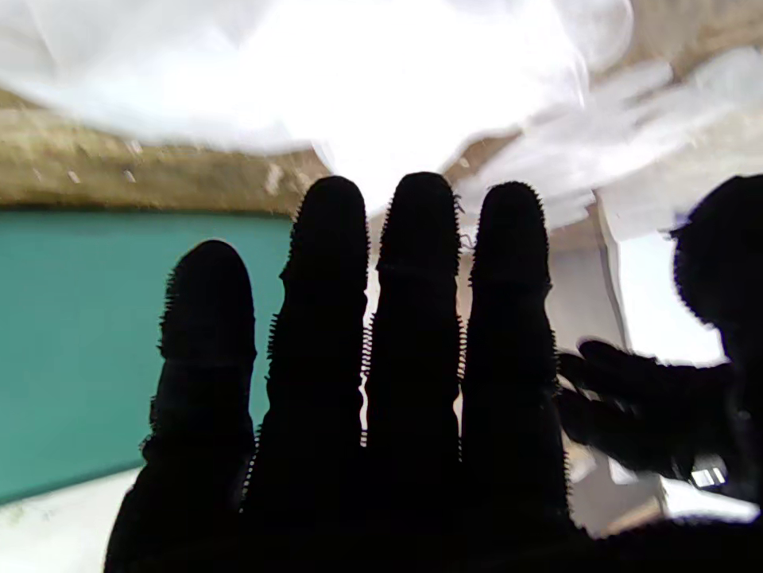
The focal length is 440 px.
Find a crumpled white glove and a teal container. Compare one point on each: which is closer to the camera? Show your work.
Crumpled white glove: at (304, 71), depth ≈ 15.7 cm
Teal container: at (67, 343), depth ≈ 22.6 cm
Depths: 15.7 < 22.6
Closer to the camera: crumpled white glove
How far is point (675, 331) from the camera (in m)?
1.139
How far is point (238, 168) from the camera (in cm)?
23.0
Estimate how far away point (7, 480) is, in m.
0.200
